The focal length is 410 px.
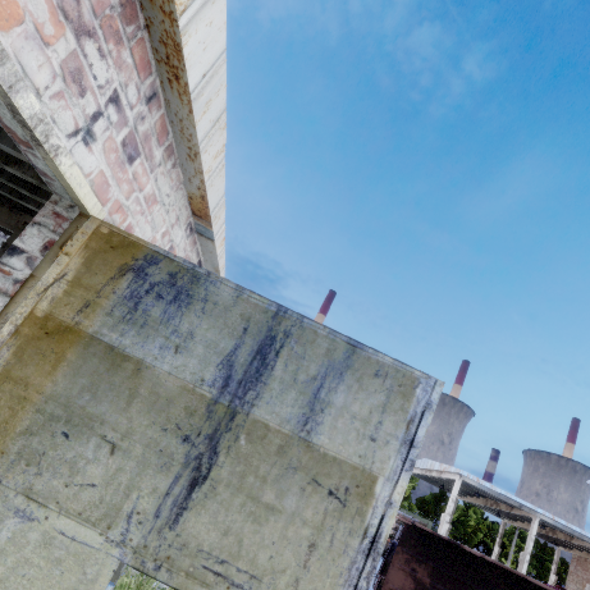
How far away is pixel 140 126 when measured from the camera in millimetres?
3214

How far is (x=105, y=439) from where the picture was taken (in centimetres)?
249

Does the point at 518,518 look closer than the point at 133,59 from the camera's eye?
No

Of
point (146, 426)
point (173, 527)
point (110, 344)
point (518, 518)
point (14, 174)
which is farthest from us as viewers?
point (518, 518)

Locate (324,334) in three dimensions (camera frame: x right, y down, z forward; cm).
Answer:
(21, 29, 278)

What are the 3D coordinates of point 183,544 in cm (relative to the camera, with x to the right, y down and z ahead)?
(-63, 144, 227)

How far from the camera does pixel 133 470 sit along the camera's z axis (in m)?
2.42

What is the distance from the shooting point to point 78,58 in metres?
2.44

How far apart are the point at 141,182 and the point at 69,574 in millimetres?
2778

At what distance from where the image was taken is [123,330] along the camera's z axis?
9.05 ft

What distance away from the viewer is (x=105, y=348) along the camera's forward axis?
271 centimetres

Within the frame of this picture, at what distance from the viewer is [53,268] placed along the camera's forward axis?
2.92 m

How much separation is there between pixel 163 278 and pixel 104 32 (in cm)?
140

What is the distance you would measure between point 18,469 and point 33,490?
0.16m

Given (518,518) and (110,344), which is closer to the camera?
(110,344)

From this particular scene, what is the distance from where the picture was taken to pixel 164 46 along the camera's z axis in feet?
9.47

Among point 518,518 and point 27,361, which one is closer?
point 27,361

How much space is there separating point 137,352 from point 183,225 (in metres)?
2.36

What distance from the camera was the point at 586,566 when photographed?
3698 cm

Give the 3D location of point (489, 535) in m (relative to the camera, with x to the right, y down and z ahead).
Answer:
(29.26, 36.28, 55.93)

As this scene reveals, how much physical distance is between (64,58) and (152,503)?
8.03 ft

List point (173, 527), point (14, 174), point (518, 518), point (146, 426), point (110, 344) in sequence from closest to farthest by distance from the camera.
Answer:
point (173, 527)
point (146, 426)
point (110, 344)
point (14, 174)
point (518, 518)

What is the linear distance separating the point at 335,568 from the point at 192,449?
110 centimetres
